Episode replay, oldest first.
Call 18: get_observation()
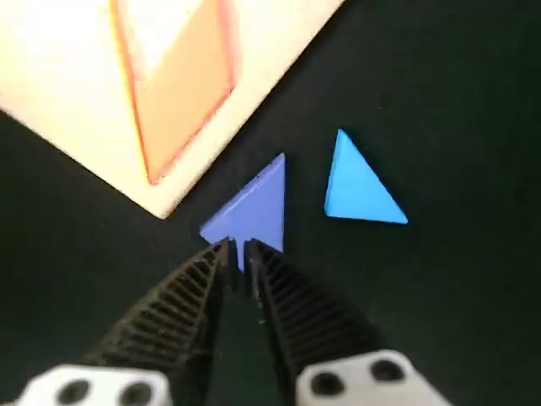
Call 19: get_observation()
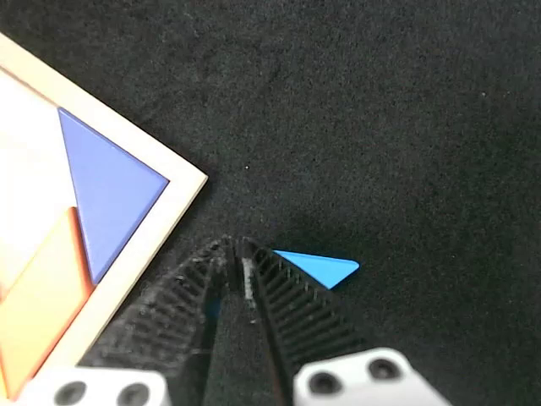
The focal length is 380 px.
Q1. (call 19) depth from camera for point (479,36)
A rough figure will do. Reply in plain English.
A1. Looking through the camera, point (479,36) is about 0.16 meters away.

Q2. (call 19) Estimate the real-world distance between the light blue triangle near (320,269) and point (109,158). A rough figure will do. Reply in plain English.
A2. The 3D distance between the light blue triangle near (320,269) and point (109,158) comes to 0.09 meters.

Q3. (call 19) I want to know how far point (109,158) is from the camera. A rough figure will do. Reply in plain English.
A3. The range from the camera to point (109,158) is 0.15 meters.

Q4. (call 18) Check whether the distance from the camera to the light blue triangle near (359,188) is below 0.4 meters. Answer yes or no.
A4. Yes

